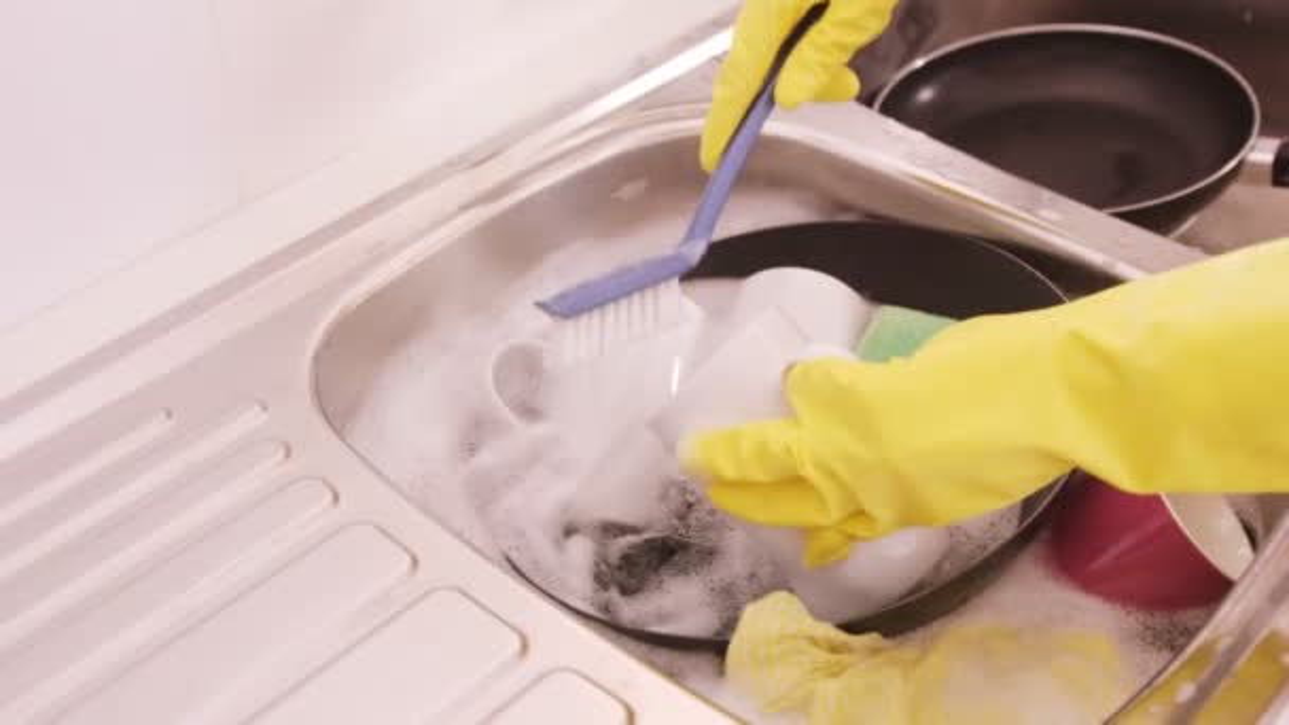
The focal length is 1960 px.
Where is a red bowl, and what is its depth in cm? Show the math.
Pixel: (1131, 550)
Endpoints: (1056, 507), (1220, 598)
Size in pixels = sqrt((1220 - 1056)**2 + (598 - 507)**2) = 188 px
Real size ~ 8.0 cm
Distance from the camera = focal length * real size / size in pixels = 1960 * 8.0 / 188 = 83.4 cm
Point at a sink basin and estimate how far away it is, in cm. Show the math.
Pixel: (620, 217)
Endpoints: (314, 376), (1192, 255)
Size in pixels = sqrt((1192 - 314)**2 + (376 - 255)**2) = 886 px
Real size ~ 45.3 cm
Distance from the camera = focal length * real size / size in pixels = 1960 * 45.3 / 886 = 100.2 cm
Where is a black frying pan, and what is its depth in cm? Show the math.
Pixel: (899, 285)
Endpoints: (844, 628), (908, 230)
Size in pixels = sqrt((908 - 844)**2 + (628 - 230)**2) = 403 px
Real size ~ 20.2 cm
Distance from the camera = focal length * real size / size in pixels = 1960 * 20.2 / 403 = 98.2 cm
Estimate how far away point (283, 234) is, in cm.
96.7
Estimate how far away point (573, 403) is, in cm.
94.2
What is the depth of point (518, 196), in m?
1.02
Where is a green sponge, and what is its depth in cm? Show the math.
Pixel: (897, 333)
Endpoints: (855, 348), (955, 321)
Size in pixels = sqrt((955 - 855)**2 + (348 - 321)**2) = 104 px
Real size ~ 4.8 cm
Distance from the camera = focal length * real size / size in pixels = 1960 * 4.8 / 104 = 90.5 cm
